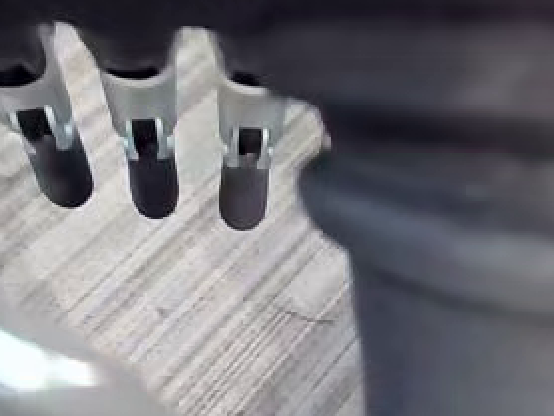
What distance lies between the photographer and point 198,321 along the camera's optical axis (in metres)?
0.637

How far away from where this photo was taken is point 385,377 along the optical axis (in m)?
0.088

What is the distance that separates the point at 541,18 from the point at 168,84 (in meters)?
0.111

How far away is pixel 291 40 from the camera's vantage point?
0.066 m

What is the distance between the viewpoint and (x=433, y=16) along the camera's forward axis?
0.056m

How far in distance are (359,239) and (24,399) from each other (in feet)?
0.526

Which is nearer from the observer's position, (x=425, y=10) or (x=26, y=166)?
(x=425, y=10)

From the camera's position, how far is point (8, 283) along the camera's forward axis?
566 millimetres

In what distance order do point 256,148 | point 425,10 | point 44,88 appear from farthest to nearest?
point 256,148 → point 44,88 → point 425,10

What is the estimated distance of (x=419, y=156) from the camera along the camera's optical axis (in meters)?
0.065

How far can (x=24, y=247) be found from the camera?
582mm

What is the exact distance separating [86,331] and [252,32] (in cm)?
56.8

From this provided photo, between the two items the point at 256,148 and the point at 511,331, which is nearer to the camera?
the point at 511,331

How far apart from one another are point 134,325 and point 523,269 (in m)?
0.580

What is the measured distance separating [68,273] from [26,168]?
0.115 meters

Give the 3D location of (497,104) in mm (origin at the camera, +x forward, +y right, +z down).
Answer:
(58, 19, -9)

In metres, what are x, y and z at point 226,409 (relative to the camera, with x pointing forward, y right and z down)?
(0.622, -0.056, 0.217)

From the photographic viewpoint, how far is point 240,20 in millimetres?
70

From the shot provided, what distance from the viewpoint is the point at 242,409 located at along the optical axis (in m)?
0.630

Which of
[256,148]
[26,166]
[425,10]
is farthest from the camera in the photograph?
[26,166]

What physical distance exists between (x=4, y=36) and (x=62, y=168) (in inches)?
3.00

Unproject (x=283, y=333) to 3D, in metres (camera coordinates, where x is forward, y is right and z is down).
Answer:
(0.678, 0.007, 0.144)

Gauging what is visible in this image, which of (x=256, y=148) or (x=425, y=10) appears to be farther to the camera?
(x=256, y=148)
